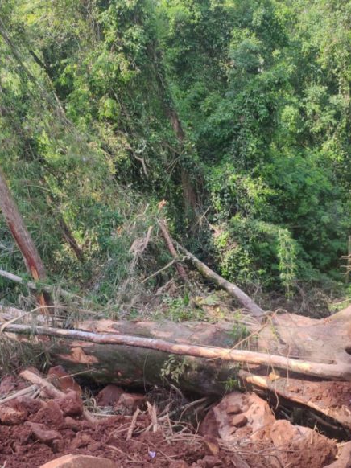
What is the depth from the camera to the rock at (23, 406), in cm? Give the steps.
Opposite edges: (10, 401), (39, 409)
Real size parallel to the image plane: about 20.5 cm
Size in the image = sqrt((39 - 10)^2 + (409 - 401)^2) = 30 px
Focal length: about 550 px
Depth = focal length * real size / size in the image = 550 * 20.5 / 30 = 375.8 cm
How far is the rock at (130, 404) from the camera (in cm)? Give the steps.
Opposite edges: (114, 406), (146, 406)
Real size parallel to the image plane: about 28.6 cm
Size in the image = 146 - 114 = 32 px
Depth = focal length * real size / size in the image = 550 * 28.6 / 32 = 491.6 cm
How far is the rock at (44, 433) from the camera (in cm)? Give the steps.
Opposite edges: (26, 423), (61, 439)
Real size parallel to the image plane: about 24.0 cm
Size in the image = sqrt((61 - 26)^2 + (439 - 423)^2) = 38 px
Depth = focal length * real size / size in the image = 550 * 24.0 / 38 = 347.4 cm
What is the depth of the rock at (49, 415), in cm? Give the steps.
Opposite edges: (30, 418), (64, 418)
Real size parallel to the image plane: about 22.7 cm
Size in the image = 64 - 30 = 34 px
Depth = focal length * real size / size in the image = 550 * 22.7 / 34 = 367.2 cm
